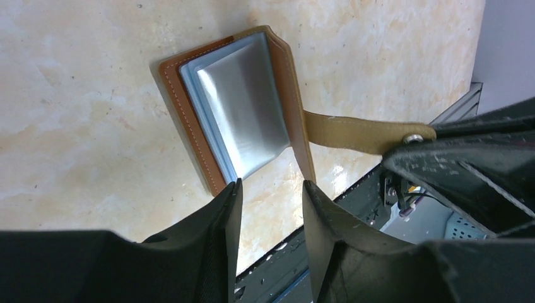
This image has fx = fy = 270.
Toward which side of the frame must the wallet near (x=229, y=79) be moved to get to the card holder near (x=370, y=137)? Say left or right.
Right.
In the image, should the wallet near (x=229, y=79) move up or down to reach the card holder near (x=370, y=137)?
Down.
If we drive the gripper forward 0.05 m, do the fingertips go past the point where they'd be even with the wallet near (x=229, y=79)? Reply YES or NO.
NO.
